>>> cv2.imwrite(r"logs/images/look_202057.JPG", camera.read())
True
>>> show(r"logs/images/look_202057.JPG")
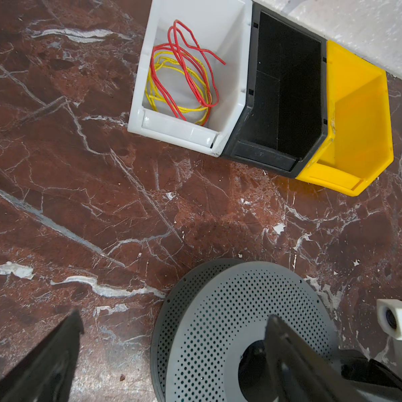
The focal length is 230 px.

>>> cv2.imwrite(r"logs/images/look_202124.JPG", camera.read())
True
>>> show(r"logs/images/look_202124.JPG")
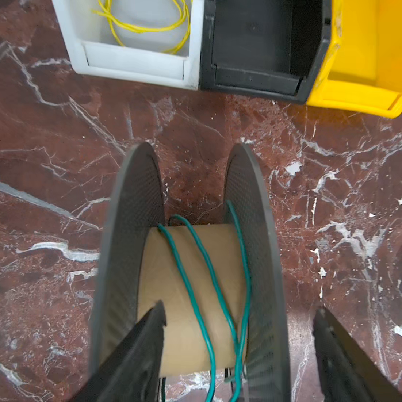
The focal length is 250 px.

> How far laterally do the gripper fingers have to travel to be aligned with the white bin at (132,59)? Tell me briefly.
Maybe 99 millimeters left.
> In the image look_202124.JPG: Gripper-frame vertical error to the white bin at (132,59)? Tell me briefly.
Estimate: 81 millimeters up.
